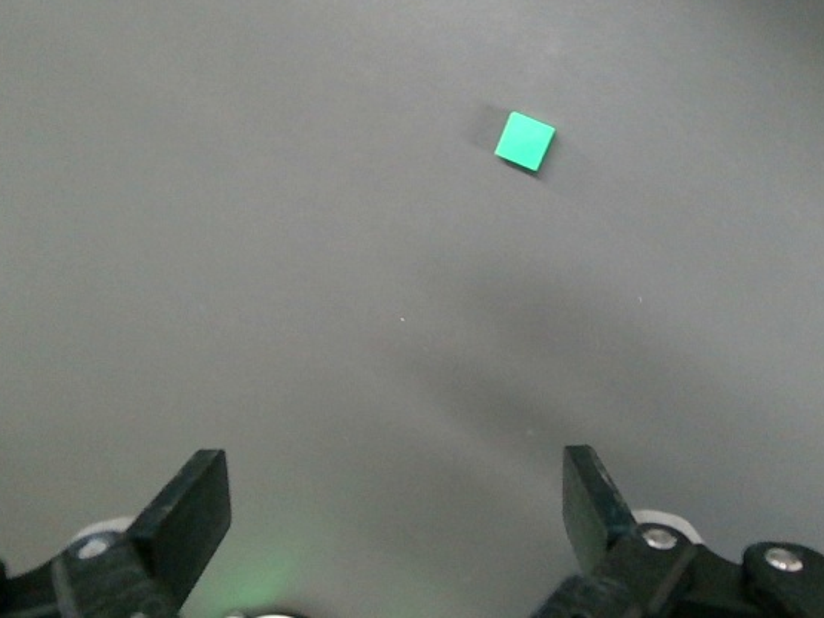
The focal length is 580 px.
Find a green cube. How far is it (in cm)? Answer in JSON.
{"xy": [526, 135], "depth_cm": 45.1}
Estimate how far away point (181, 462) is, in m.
0.631
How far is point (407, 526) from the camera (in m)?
0.593
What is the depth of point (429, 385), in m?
0.549
